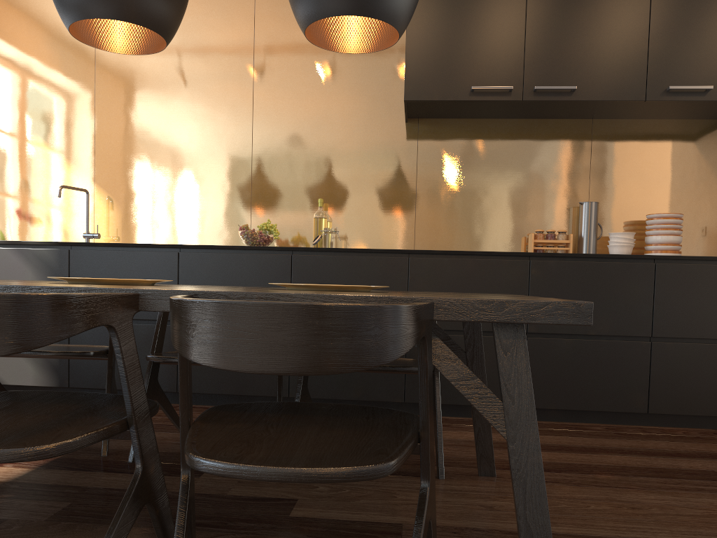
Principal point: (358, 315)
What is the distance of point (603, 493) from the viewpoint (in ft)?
7.03

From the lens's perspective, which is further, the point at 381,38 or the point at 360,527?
the point at 381,38

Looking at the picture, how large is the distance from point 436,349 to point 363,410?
24 cm

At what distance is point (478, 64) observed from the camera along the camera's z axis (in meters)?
3.42

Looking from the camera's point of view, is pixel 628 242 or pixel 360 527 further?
pixel 628 242

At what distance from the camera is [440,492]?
2.10m

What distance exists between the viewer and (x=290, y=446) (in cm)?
116

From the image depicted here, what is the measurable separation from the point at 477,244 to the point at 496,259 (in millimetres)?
714

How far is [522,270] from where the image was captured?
322 centimetres

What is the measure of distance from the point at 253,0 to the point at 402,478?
10.7 feet

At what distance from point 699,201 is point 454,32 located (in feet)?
5.97

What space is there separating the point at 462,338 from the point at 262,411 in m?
2.03

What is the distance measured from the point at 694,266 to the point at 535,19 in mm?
1571

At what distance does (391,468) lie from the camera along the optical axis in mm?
1079

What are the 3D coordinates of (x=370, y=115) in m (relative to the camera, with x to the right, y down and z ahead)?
(0.07, -1.28, 3.95)

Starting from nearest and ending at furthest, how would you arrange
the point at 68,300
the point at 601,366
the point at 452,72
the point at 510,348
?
the point at 68,300
the point at 510,348
the point at 601,366
the point at 452,72

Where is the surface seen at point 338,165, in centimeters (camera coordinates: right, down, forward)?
(-13, -97, 399)

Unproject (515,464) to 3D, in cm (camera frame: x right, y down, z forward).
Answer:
(32, 30, 126)

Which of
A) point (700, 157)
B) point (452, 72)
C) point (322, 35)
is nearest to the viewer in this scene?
point (322, 35)

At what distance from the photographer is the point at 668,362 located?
10.4 feet

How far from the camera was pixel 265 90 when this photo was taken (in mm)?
4009

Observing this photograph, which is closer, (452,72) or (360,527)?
(360,527)

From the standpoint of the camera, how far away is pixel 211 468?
1.06 metres
